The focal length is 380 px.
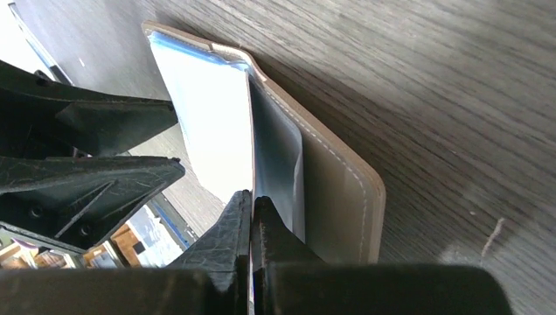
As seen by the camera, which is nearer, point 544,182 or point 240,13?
point 544,182

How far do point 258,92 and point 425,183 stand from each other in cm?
6.7

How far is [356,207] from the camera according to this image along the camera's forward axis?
0.411 ft

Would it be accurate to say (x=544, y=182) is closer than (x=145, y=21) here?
Yes

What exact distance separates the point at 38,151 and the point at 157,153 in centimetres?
12.0

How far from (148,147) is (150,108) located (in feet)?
0.412

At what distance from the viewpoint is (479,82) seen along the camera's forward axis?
8.1 cm

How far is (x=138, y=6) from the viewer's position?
0.204 meters

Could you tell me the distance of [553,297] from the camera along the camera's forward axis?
0.094m

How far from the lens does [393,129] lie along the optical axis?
0.348ft

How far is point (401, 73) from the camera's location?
95 mm

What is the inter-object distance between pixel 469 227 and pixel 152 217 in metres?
0.507

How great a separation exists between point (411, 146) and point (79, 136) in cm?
20.5

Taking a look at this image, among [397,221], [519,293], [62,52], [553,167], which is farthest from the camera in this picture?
[62,52]

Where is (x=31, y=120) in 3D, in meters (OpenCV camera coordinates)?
(-0.147, -0.022, 0.216)

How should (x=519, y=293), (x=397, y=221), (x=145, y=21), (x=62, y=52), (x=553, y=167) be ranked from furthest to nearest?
(x=62, y=52) > (x=145, y=21) > (x=397, y=221) > (x=519, y=293) > (x=553, y=167)

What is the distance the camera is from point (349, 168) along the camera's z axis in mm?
120

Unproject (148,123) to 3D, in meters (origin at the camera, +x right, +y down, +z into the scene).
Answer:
(-0.080, -0.021, 0.230)

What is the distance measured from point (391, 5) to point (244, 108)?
0.082 metres

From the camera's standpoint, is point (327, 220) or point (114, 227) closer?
point (327, 220)

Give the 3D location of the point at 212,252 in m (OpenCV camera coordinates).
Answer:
(-0.015, 0.022, 0.086)

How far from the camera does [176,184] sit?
0.345 metres

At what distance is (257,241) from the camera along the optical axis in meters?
0.095
